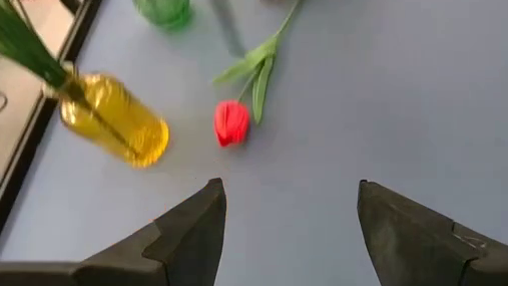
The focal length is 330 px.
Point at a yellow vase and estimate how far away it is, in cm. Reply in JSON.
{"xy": [110, 118], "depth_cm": 29.6}
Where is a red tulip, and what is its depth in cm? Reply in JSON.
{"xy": [232, 114], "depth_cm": 31.9}
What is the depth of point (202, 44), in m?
0.420
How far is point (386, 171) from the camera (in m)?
0.279
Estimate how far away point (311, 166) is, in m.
0.302
